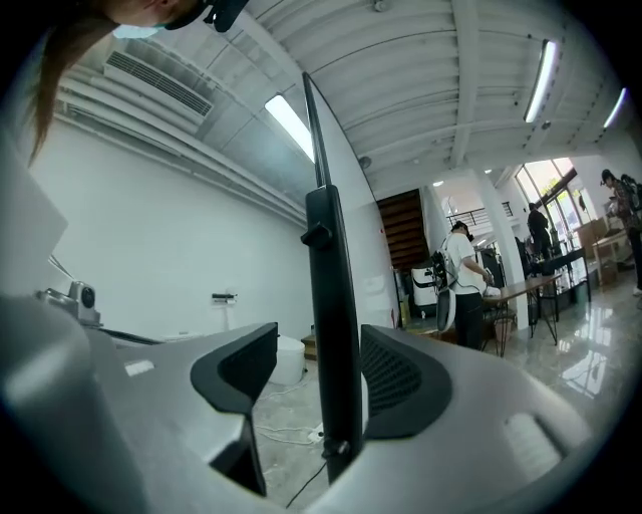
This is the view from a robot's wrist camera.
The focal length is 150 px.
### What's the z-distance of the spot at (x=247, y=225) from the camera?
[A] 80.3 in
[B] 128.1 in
[A]

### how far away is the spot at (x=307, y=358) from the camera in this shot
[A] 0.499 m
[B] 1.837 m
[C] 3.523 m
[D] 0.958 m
[B]

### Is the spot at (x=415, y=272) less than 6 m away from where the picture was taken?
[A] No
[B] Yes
[B]

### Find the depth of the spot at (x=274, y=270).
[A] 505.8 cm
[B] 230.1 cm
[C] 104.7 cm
[B]

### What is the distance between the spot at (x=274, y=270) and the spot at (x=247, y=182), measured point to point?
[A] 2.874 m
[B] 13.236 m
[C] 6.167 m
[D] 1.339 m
[D]

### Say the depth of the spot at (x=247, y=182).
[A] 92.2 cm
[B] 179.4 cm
[B]

